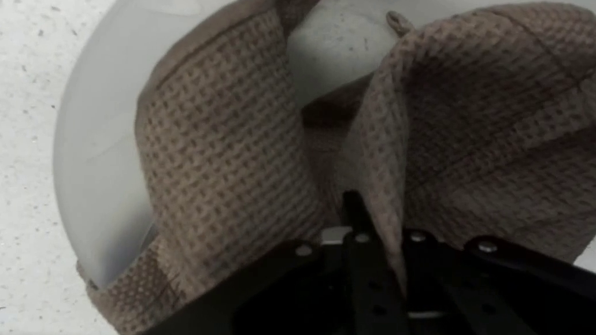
Question: Give me the range from the camera to the brown woven towel @ (x=228, y=138). Round it.
Answer: 14 cm

Question: Tell me how far it is between pixel (x=491, y=84) and the brown woven towel @ (x=228, y=138). Round it.
Answer: 9 cm

Question: Determine the additional camera distance of pixel (x=427, y=188) over pixel (x=543, y=52). Round it.
Answer: 4 cm

Question: Quick sanity check: pixel (x=321, y=32) more than 12 cm out from the camera? Write 1 for yes and 0 for no.
Answer: 1

Question: I want the one farther from the camera, pixel (x=23, y=294) or pixel (x=218, y=185).
Answer: pixel (x=23, y=294)

Question: What's the camera depth reading for pixel (x=8, y=314)? Round it.
Answer: 28 cm

